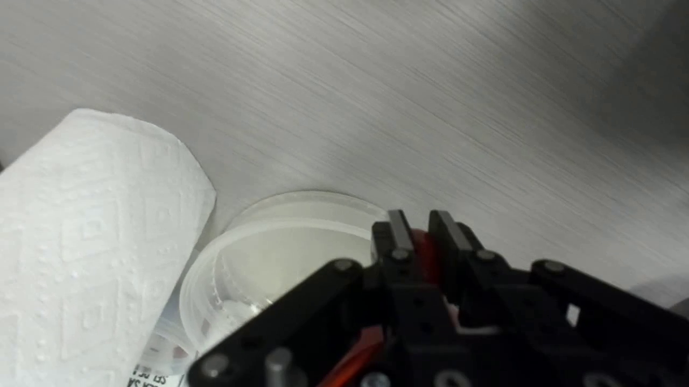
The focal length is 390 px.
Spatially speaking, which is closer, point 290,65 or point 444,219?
point 444,219

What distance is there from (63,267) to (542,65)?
1.099ft

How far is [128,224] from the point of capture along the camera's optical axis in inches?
11.19

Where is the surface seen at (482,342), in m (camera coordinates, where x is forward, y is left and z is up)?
(0.093, -0.032, -0.035)

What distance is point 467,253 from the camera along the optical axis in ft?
0.433

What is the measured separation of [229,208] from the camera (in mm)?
406

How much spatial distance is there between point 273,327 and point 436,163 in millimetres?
265

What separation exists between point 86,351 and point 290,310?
0.209m

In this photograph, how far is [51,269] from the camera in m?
0.237

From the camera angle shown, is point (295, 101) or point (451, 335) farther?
point (295, 101)

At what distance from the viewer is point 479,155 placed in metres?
0.323

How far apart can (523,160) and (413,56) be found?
12.7cm

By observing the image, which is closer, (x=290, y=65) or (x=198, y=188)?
(x=290, y=65)

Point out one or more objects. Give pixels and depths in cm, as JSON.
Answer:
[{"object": "cup", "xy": [294, 251], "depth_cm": 41.7}]

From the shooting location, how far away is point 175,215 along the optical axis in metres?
0.324

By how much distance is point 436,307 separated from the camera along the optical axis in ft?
0.313

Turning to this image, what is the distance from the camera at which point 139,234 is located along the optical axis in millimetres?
288

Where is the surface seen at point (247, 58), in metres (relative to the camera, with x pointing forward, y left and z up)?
(0.295, 0.073, 0.102)
